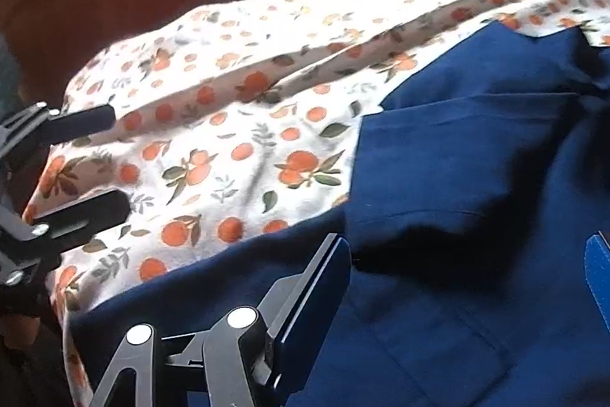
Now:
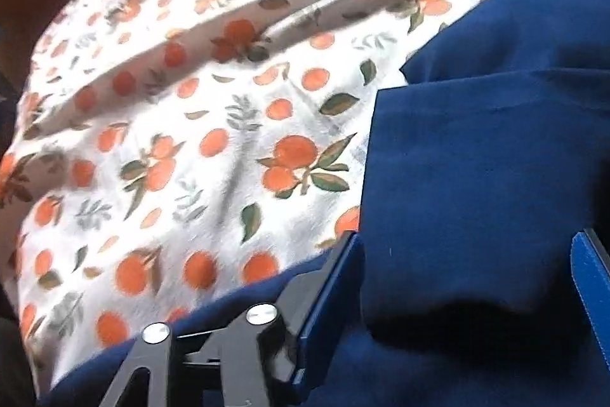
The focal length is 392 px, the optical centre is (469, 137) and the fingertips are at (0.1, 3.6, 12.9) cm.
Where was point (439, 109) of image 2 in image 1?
[404, 124]
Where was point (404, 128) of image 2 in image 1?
[380, 138]
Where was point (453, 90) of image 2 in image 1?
[414, 112]
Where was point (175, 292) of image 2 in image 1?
[210, 244]
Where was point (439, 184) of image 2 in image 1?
[403, 168]
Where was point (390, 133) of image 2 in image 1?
[370, 142]
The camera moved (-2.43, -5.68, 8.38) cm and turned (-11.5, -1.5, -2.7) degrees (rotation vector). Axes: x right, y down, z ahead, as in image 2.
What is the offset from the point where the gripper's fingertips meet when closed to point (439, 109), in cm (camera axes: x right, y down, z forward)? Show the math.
Same point in image 1: (404, 124)
Lens distortion: small
Corrected for the turn = (404, 124) rotated by (11.5, 1.5, 2.7) degrees = (415, 41)
Disparity in y = 41 - 109 = -68 px
Pixels from centre = 41 - 137 = -96 px
Depth = (focal length * move down - pixels from centre * move ahead) / disparity = (392 * (-5.68) - (-96) * 8.38) / (-68) = (-2226.56 - (-804.48)) / (-68) = -1422.08 / (-68) = 20.9 cm
Right of the camera = (x - centre x) * depth / focal length = (439 - 469) * 20.9 / 392 = -1.6 cm
Down from the camera = (y - centre y) * depth / focal length = (109 - 137) * 20.9 / 392 = -1.5 cm
Offset = (right, down, depth) - fingertips = (-1.6, -1.5, 20.9) - (0.1, 3.6, 12.9) = (-1.7, -5.1, 8.0) cm
Between the fingers? no
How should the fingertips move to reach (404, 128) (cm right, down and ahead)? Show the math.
Same point in image 1: (380, 138)
Lens distortion: small
Corrected for the turn = (380, 138) rotated by (11.5, 1.5, 2.7) degrees = (391, 54)
Disparity in y = 54 - 128 = -74 px
Pixels from centre = 54 - 137 = -83 px
Depth = (focal length * move down - pixels from centre * move ahead) / disparity = (392 * (-5.68) - (-83) * 8.38) / (-74) = (-2226.56 - (-695.54)) / (-74) = -1531.02 / (-74) = 20.7 cm
Right of the camera = (x - centre x) * depth / focal length = (404 - 469) * 20.7 / 392 = -3.4 cm
Down from the camera = (y - centre y) * depth / focal length = (128 - 137) * 20.7 / 392 = -0.5 cm
Offset = (right, down, depth) - fingertips = (-3.4, -0.5, 20.7) - (0.1, 3.6, 12.9) = (-3.5, -4.1, 7.8) cm
Between the fingers? no
